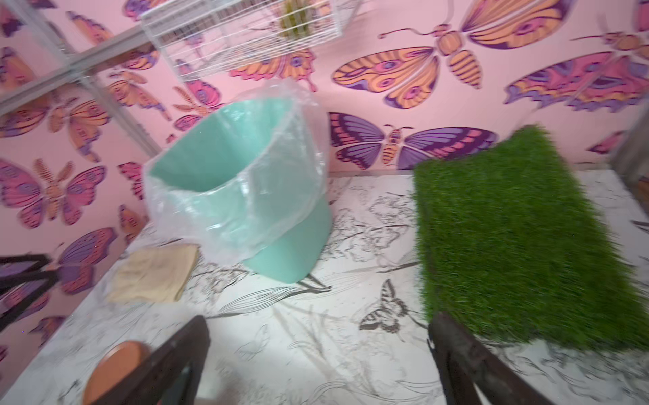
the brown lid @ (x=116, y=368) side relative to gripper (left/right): Left
